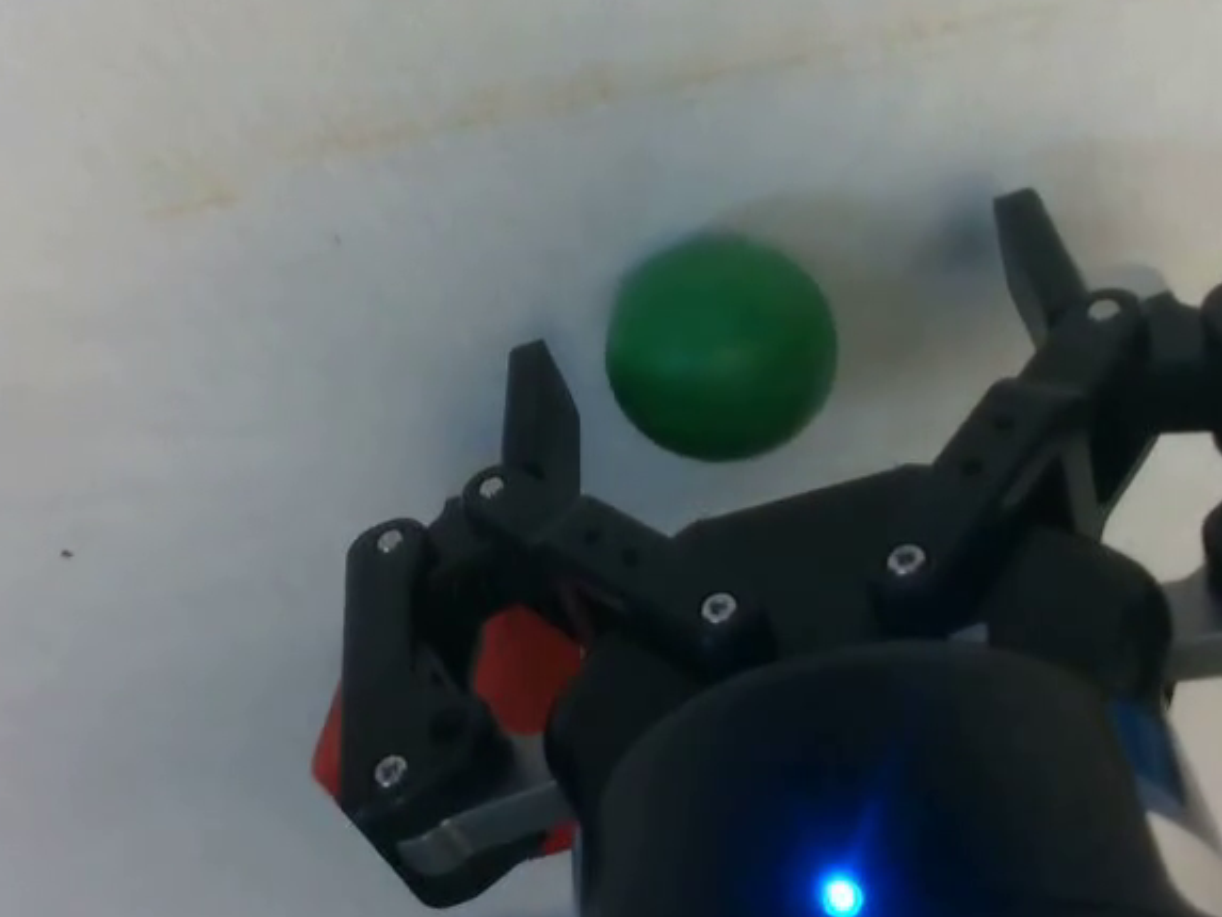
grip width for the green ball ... 0.04 metres
